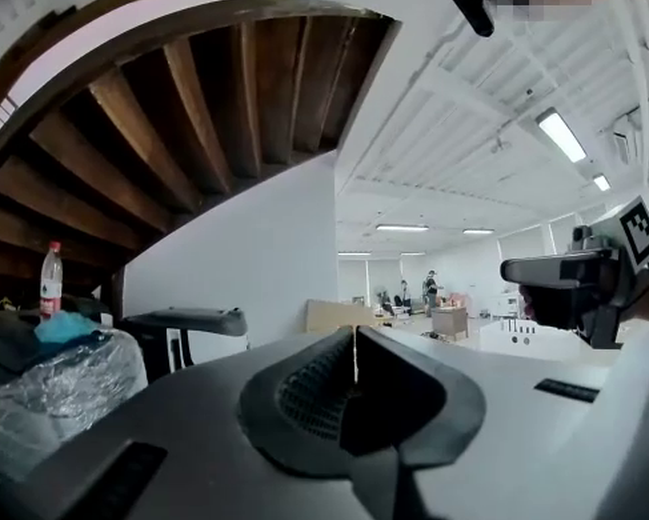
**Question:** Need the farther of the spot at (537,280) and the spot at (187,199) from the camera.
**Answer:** The spot at (187,199)

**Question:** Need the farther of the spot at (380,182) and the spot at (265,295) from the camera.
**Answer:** The spot at (380,182)

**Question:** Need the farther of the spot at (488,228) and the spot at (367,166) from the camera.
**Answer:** The spot at (488,228)

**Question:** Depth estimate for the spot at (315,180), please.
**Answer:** 1.68 metres

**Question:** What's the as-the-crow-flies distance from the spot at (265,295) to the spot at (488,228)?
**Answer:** 5.73 metres

